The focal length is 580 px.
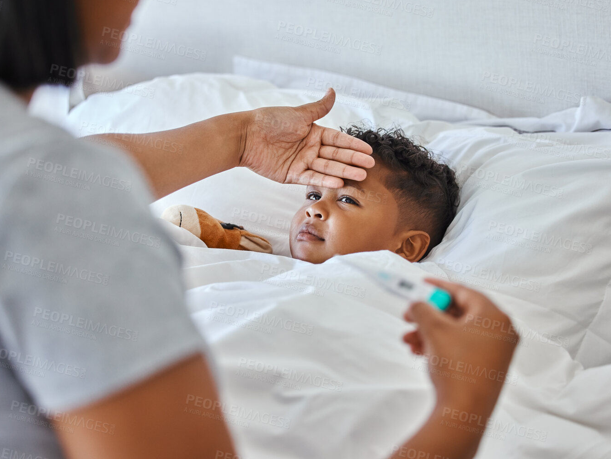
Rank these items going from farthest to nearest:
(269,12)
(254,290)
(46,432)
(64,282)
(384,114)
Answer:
(269,12) → (384,114) → (254,290) → (46,432) → (64,282)

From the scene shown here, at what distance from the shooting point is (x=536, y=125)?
1331mm

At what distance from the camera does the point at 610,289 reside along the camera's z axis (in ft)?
3.18

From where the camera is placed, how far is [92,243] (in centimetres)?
35

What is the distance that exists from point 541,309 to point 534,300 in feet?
0.06

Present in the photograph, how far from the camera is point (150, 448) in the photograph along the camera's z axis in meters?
0.38

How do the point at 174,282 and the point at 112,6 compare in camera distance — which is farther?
the point at 112,6

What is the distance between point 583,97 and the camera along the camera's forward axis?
1291mm

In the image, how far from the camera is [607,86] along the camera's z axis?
1.31 meters

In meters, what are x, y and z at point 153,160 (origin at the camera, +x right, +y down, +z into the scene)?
(-0.25, -0.11, 0.93)

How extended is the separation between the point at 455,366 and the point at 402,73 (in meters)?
1.17

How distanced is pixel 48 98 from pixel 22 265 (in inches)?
57.5

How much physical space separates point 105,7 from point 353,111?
40.1 inches

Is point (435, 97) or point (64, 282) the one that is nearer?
point (64, 282)

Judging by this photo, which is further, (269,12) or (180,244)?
(269,12)

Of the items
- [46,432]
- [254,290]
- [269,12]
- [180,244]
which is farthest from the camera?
[269,12]

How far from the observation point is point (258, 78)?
65.7 inches

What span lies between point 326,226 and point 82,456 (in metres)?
0.80

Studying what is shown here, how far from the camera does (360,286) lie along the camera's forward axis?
794mm

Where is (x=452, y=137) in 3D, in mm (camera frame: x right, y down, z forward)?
(325, -203, 1299)

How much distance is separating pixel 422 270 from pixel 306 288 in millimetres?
220

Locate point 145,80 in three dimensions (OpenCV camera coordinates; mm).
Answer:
(-533, -493, 1919)

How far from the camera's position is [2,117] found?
1.20 ft
